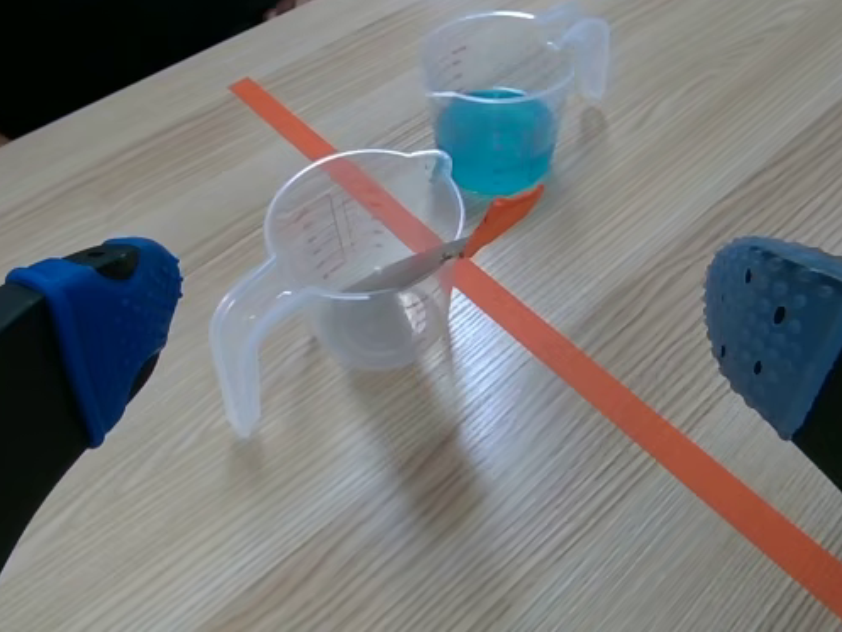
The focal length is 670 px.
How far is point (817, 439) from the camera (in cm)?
8.8
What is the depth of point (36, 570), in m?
0.30
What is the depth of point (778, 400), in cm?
9.3
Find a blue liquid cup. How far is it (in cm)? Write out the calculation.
Location: (504, 68)
Endpoints: (514, 12), (526, 188)
Span in pixels = sqrt((526 - 514)^2 + (188 - 12)^2) = 176 px
Physical span ≈ 11.1 cm
Distance = focal length * physical span / span in pixels = 670 * 11.1 / 176 = 42.3 cm
